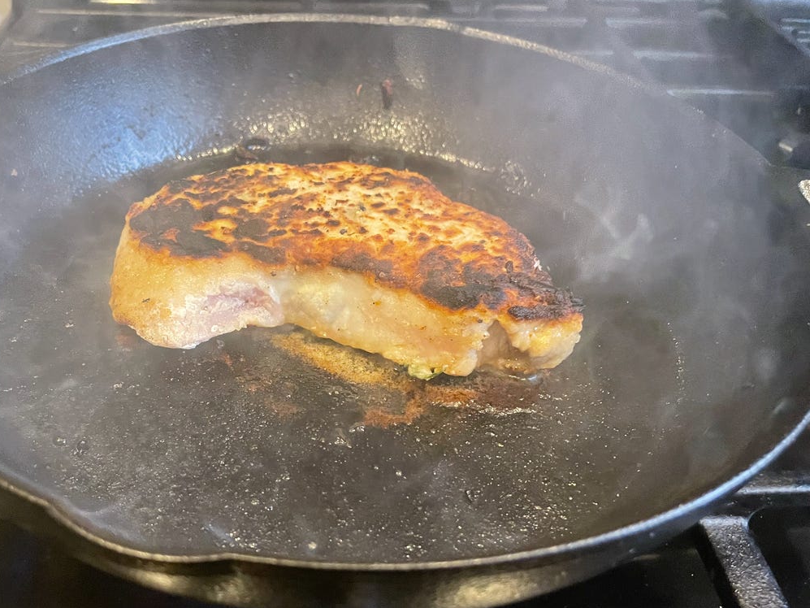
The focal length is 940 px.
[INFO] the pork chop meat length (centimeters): 15
